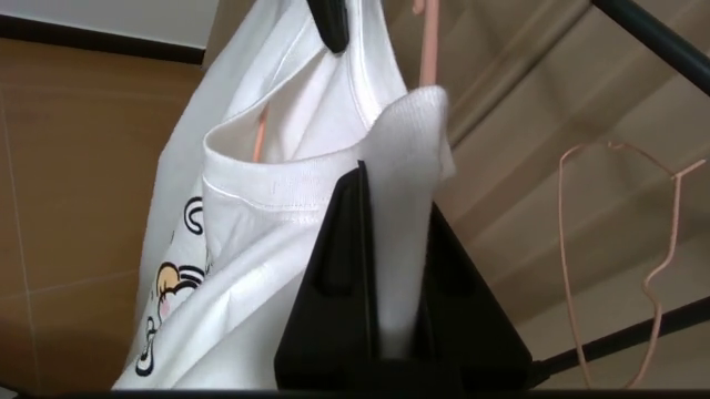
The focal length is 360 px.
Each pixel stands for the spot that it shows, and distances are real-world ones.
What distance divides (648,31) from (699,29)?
1.029 ft

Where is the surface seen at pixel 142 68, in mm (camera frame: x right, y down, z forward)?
(-917, -578, 1573)

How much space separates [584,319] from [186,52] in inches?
71.78

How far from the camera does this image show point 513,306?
0.82m

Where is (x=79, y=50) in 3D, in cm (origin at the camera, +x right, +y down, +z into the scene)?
(-108.4, -59.4, 142.0)

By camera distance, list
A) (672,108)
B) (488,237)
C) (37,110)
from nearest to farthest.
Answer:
(672,108)
(488,237)
(37,110)

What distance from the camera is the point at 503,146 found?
78.9 centimetres

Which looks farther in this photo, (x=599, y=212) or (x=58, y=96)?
(x=58, y=96)

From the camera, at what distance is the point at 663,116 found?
58.8cm

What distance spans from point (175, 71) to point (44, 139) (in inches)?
27.36

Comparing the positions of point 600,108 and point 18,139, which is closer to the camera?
point 600,108

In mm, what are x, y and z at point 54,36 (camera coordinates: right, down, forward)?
(-1102, -608, 1326)

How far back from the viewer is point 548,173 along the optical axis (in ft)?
2.40

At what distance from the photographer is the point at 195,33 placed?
1.67m

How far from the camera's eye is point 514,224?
2.600 feet

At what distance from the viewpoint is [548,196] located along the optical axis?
73.6cm

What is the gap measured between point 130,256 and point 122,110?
64.5 cm

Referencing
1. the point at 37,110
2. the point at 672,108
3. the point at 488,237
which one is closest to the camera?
the point at 672,108

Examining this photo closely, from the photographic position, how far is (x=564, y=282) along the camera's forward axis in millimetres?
726

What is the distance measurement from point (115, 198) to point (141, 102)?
20.09 inches

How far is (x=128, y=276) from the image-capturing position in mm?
1047

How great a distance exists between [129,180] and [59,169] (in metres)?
0.19

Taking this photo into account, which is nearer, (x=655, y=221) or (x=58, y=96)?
(x=655, y=221)
